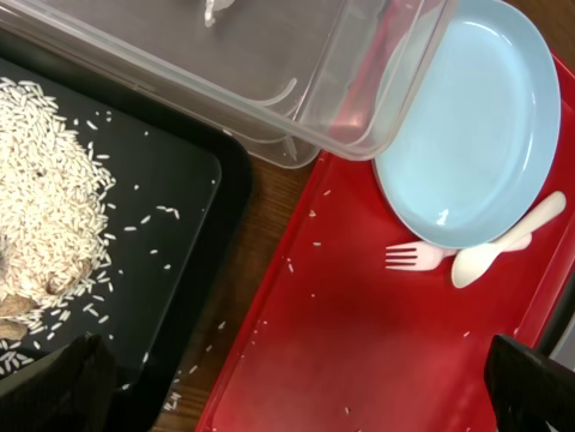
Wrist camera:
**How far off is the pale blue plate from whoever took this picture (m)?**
0.314 metres

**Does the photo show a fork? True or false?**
true

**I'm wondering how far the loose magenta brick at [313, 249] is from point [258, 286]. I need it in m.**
I can't spot any loose magenta brick.

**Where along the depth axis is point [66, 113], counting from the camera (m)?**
0.215 metres

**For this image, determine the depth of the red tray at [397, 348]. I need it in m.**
0.328 metres

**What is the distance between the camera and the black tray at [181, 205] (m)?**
0.246 metres

